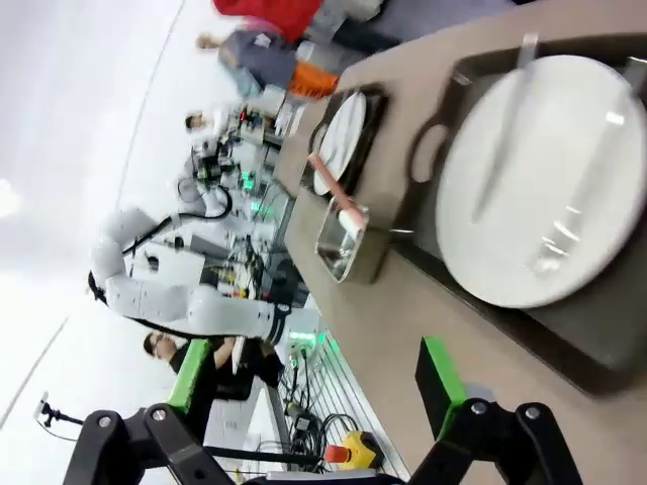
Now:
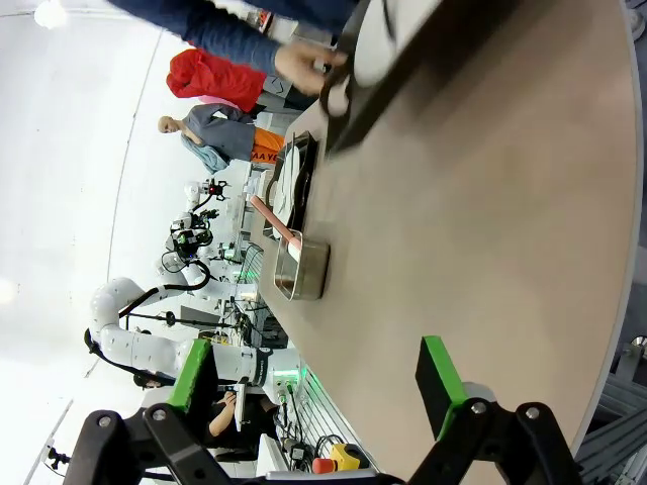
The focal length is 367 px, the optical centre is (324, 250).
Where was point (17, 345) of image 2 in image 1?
[20, 252]
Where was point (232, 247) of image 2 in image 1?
[251, 178]
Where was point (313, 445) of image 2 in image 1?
[321, 418]
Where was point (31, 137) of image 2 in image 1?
[60, 43]
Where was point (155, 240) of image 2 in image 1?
[174, 158]
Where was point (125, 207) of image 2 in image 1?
[149, 122]
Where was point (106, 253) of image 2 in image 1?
[123, 166]
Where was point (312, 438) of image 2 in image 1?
[320, 409]
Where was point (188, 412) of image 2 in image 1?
on the gripper
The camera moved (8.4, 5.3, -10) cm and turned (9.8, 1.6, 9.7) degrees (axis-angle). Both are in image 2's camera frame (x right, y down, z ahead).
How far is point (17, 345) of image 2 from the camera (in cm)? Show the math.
Same point in image 1: (20, 252)
Lens distortion: too large to triangulate
Estimated depth: about 353.9 cm
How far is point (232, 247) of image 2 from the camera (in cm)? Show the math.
Same point in image 1: (251, 178)
Lens distortion: small
Corrected for the turn = (251, 178) rotated by (-9.8, -1.6, -9.7) degrees = (236, 255)
Shift in y = 255 - 247 = 8 px, too small to triangulate
Estimated depth: about 440.1 cm
